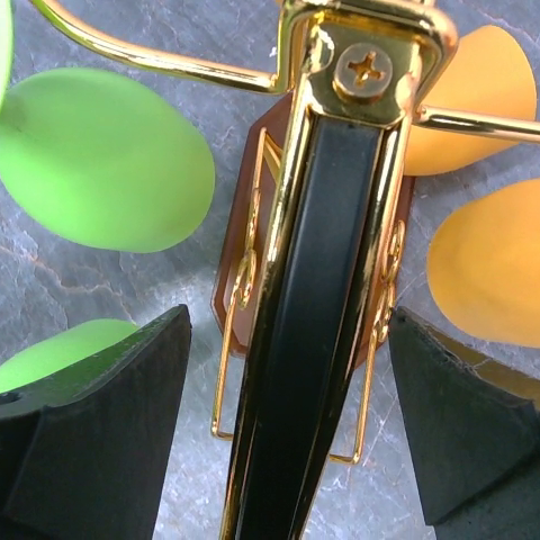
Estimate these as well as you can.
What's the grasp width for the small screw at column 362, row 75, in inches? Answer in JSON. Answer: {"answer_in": 0.5}
